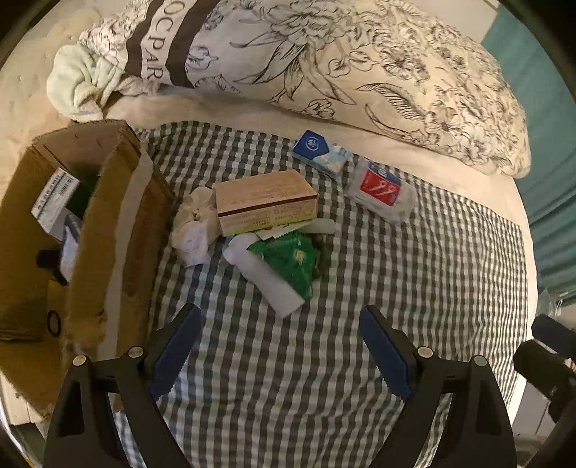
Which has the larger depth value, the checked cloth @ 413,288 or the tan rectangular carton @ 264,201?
the checked cloth

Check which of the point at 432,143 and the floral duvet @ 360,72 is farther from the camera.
the point at 432,143

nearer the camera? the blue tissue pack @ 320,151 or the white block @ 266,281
the white block

